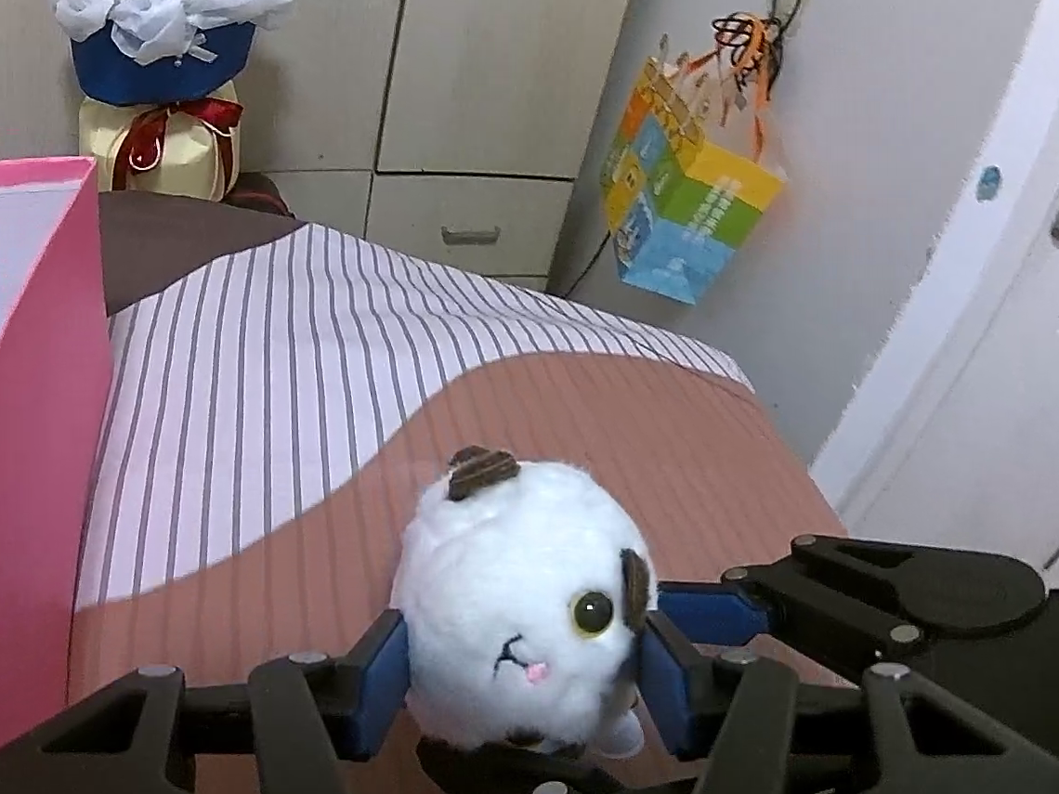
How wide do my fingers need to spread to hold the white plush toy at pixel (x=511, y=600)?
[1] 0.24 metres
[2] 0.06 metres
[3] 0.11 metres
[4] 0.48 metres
2

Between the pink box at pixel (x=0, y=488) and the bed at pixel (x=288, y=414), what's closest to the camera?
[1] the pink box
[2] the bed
1

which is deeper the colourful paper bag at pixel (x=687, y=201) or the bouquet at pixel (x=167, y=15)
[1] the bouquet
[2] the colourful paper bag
2

